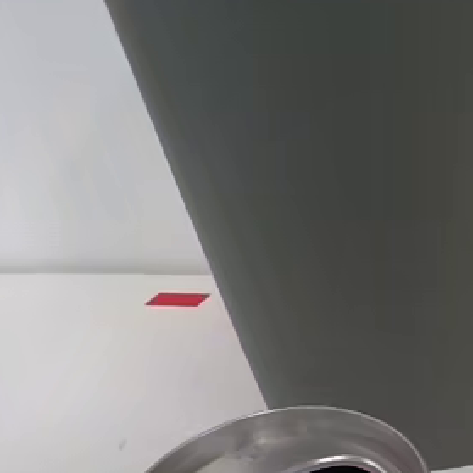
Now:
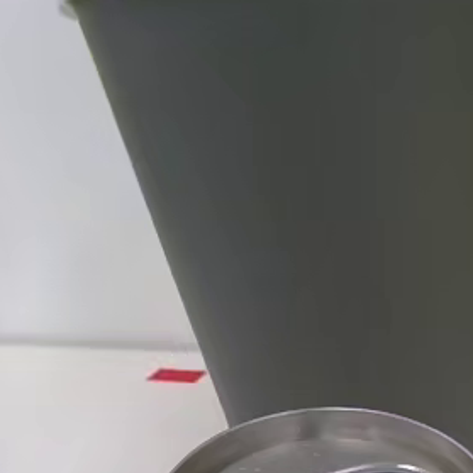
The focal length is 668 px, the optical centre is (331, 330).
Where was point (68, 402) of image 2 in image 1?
[70, 329]
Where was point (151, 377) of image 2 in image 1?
[151, 302]
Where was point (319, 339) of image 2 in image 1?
[346, 252]
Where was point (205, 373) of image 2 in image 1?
[212, 295]
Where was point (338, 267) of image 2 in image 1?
[368, 165]
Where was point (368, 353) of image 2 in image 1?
[402, 266]
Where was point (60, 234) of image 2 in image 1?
[51, 150]
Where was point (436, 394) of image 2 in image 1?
out of view
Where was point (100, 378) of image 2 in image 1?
[103, 303]
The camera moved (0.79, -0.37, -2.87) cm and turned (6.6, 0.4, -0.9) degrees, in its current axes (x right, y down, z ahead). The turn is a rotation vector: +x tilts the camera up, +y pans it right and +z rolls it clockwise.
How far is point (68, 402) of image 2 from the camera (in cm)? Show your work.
Same point in image 1: (70, 329)
Lens distortion: small
Without the rotation = (70, 329) rotated by (-6.6, -0.4, 0.9) degrees = (62, 402)
Disparity in x = 62 - 68 = -6 px, too small to triangulate
Depth by eye ≈ 48.3 cm
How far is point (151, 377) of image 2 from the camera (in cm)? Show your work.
Same point in image 1: (151, 302)
Lens distortion: small
Without the rotation = (151, 302) rotated by (-6.6, -0.4, 0.9) degrees = (146, 376)
Disparity in x = 146 - 151 = -5 px, too small to triangulate
Depth by eye ≈ 50.1 cm
